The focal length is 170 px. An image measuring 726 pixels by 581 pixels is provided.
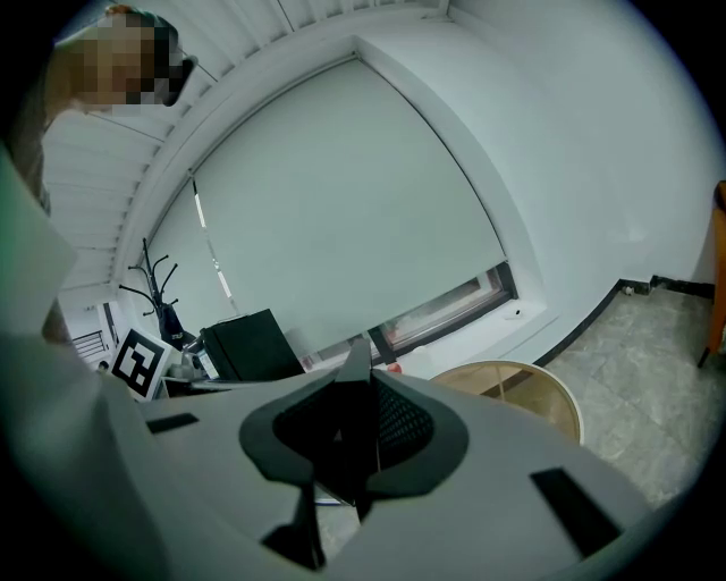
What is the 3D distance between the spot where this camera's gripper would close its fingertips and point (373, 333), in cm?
94.7

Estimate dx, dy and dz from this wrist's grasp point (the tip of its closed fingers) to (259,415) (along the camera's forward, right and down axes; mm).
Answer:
(-59, -29, -8)

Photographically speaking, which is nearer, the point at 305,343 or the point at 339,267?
the point at 339,267

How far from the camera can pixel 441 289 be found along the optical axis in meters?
0.884

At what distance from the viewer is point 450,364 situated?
75.1 centimetres

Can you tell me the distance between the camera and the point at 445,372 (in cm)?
64.0

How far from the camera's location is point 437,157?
0.795 m

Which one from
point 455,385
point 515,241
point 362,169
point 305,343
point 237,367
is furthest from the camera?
point 305,343

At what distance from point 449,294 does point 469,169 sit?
816 mm

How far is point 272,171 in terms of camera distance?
0.940 m

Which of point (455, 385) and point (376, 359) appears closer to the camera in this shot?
point (455, 385)

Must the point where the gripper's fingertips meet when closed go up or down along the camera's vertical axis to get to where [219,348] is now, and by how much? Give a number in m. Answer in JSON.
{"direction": "down", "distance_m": 0.152}

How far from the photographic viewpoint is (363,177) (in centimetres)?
87.0

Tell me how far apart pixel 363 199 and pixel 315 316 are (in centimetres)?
72.6

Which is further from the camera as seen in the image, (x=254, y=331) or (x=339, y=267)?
(x=339, y=267)

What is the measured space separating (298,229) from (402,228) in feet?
1.947

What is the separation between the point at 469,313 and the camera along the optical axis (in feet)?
3.251

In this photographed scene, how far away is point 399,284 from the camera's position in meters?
0.914

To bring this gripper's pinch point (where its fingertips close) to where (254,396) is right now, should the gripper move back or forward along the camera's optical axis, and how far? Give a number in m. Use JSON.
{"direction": "back", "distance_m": 0.047}

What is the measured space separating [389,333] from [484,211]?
0.990 meters

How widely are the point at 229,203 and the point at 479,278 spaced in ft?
6.349

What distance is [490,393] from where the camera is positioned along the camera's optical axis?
559 mm

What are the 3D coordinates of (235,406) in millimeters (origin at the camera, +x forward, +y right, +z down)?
(49, -48, 45)

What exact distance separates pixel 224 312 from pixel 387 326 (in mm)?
1252

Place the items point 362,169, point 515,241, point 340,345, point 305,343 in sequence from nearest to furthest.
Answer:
point 515,241, point 362,169, point 305,343, point 340,345

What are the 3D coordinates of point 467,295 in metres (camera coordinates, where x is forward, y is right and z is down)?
(1.159, 0.786, 0.044)

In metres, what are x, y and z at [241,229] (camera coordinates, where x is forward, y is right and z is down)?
(1.021, -0.836, -0.416)
